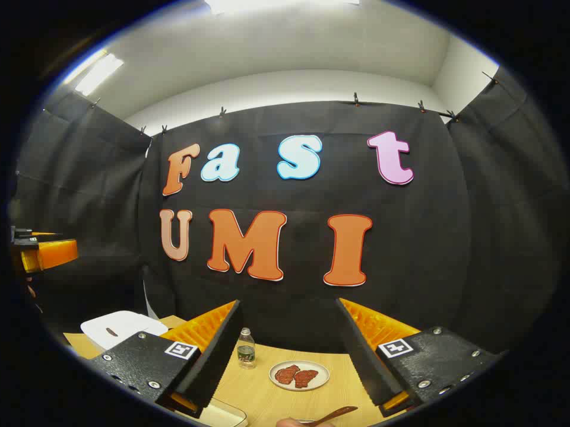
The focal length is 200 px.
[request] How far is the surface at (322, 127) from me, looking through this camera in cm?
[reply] roughly 75.4 cm
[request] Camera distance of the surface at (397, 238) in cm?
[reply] roughly 60.8 cm
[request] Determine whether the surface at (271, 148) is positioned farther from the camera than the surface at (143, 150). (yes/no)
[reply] no
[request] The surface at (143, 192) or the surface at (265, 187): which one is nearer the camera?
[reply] the surface at (265, 187)
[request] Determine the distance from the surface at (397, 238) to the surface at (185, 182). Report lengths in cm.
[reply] roughly 101.6 cm
